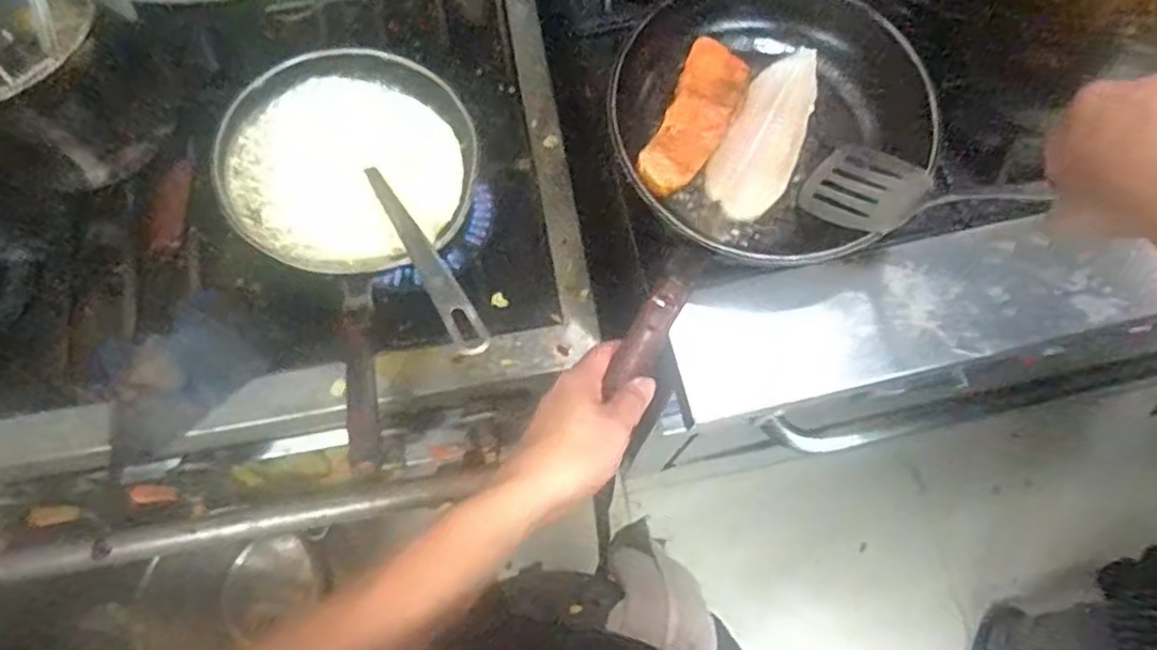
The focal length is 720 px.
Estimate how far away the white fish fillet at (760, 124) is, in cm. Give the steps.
Edge pixels: (815, 50), (724, 215)
Actual size ≈ 18.0 cm
Size in pixels = √((815 − 724)² + (215 − 50)²) = 188 px
Distance = focal length × actual size / size in pixels = 720 × 18.0 / 188 = 68.9 cm
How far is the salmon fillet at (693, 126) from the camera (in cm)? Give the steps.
Edge pixels: (729, 49), (656, 194)
Actual size ≈ 15.4 cm
Size in pixels = √((729 − 656)² + (194 − 49)²) = 162 px
Distance = focal length × actual size / size in pixels = 720 × 15.4 / 162 = 68.4 cm
